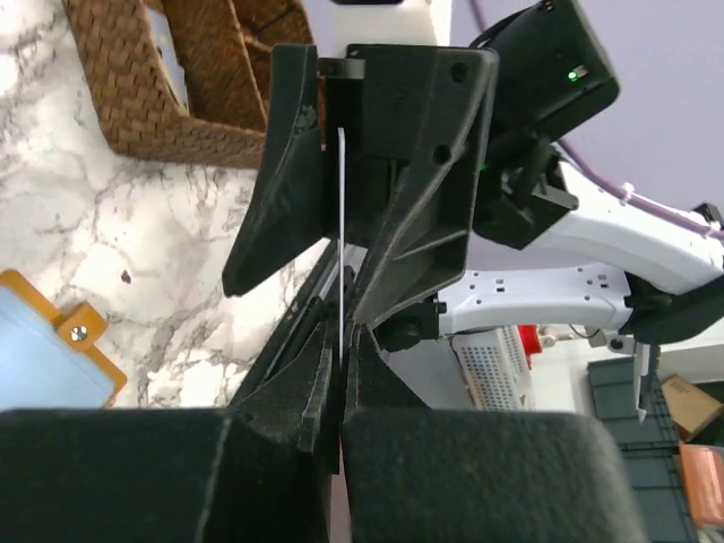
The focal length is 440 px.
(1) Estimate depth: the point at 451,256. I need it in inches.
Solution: 8.5 in
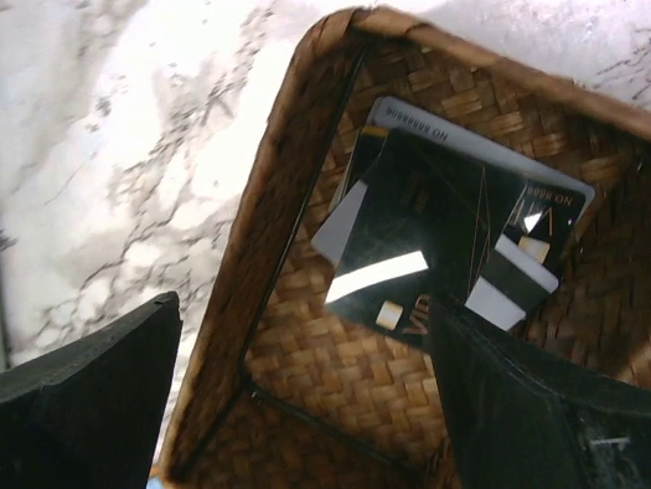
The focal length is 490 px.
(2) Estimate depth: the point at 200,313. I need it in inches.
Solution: 9.9 in
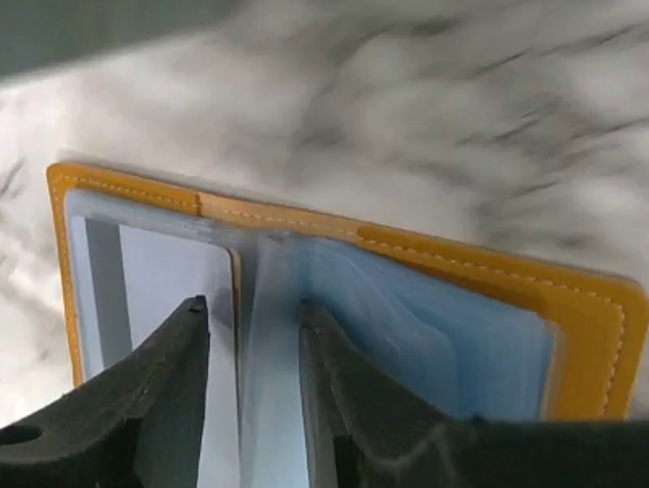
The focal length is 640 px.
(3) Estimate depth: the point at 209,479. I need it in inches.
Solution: 7.5 in
